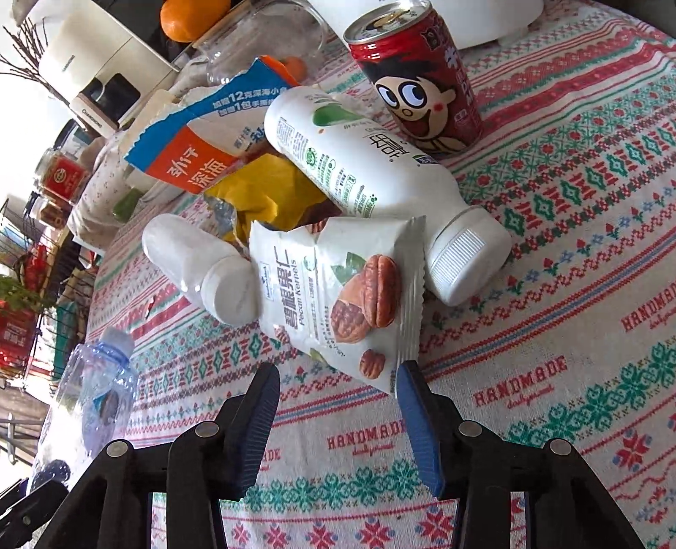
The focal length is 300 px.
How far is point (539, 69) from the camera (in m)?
0.131
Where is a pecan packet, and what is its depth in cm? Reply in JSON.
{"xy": [341, 283], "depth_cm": 10.9}
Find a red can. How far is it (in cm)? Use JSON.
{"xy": [402, 44], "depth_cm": 9.5}
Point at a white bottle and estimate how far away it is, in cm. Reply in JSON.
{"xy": [207, 269], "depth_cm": 16.1}
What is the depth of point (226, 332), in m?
0.187
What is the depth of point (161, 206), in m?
0.370
